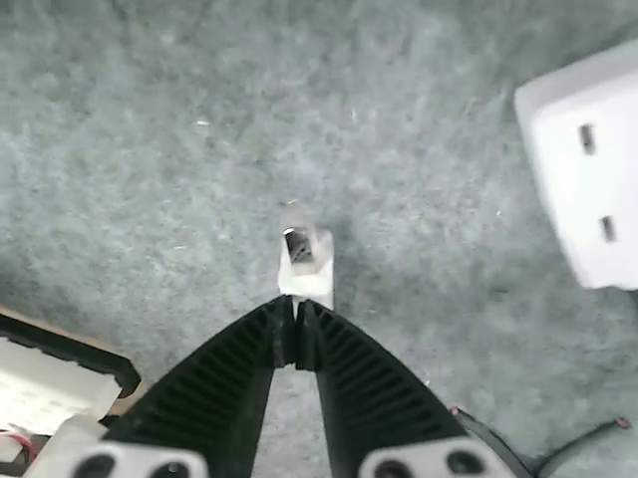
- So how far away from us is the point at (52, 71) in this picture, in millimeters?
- 119 mm.
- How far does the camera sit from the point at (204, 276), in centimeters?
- 15.0 cm.
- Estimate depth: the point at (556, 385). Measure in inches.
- 6.0 in.
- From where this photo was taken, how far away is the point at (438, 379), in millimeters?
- 160 mm.
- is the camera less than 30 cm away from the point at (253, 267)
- Yes.
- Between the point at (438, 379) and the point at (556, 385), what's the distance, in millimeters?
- 39 mm.
